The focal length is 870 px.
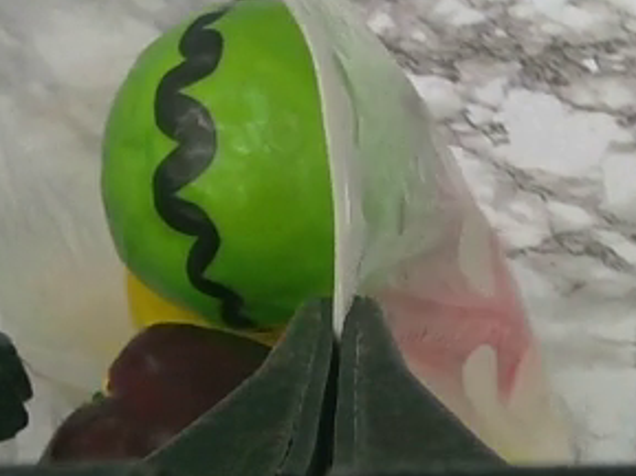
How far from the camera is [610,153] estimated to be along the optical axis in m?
0.41

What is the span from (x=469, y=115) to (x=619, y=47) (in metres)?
0.08

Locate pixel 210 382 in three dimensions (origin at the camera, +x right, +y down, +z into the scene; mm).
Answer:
(-20, 26, 163)

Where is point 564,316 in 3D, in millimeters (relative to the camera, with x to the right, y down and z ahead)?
(114, 36, 395)

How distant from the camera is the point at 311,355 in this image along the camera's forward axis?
0.377 feet

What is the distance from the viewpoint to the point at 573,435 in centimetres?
38.2

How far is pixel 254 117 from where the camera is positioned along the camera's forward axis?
17.8 centimetres

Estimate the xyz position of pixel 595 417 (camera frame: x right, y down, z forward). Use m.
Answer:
(0.124, 0.080, 0.381)

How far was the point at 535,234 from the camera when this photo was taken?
1.334ft

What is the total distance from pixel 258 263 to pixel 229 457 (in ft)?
0.33

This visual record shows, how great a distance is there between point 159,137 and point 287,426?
10.4cm

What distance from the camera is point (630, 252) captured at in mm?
394

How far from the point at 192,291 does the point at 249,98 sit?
43 mm

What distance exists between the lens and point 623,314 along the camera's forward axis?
0.39 metres

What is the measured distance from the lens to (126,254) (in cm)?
19.3

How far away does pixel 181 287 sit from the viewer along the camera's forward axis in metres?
0.19
